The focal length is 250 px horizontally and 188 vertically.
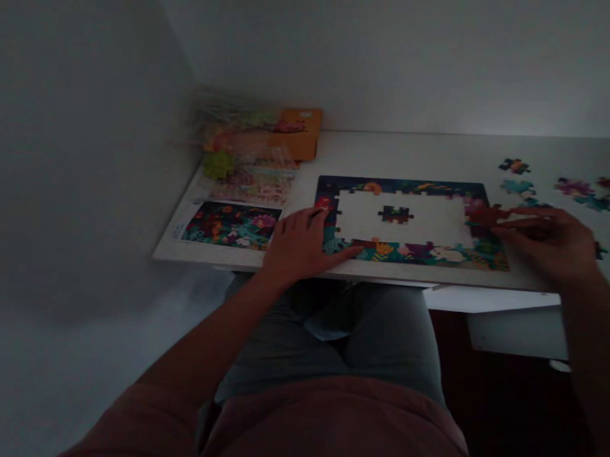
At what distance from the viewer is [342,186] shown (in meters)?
0.487

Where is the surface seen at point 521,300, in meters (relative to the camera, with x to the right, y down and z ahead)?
(0.461, 0.203, 0.525)

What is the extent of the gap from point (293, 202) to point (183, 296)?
36.3cm

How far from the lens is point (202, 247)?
40.9 centimetres

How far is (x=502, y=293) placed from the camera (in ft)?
1.725

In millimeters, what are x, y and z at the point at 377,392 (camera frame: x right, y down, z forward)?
(106, 319, 341)

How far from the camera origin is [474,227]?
420 mm

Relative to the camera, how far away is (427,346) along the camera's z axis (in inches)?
17.48

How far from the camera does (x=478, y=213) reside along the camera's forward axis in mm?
405

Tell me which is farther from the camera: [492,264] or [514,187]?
[514,187]

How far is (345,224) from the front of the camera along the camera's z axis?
1.415 feet

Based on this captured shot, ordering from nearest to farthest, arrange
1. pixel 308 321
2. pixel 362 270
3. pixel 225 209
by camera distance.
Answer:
pixel 362 270 → pixel 225 209 → pixel 308 321

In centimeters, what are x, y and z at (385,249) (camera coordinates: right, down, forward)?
(13.0, 4.5, 40.2)

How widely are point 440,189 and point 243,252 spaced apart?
39.1 cm

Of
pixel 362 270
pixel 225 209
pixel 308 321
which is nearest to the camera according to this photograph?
pixel 362 270

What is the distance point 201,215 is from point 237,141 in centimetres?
20.1

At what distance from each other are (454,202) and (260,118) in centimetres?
41.0

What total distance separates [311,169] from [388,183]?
0.516 ft

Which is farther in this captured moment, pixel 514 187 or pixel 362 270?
pixel 514 187

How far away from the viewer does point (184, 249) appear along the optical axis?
0.408m

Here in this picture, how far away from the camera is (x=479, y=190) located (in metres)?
0.474

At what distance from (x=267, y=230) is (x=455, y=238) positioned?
31.3 centimetres
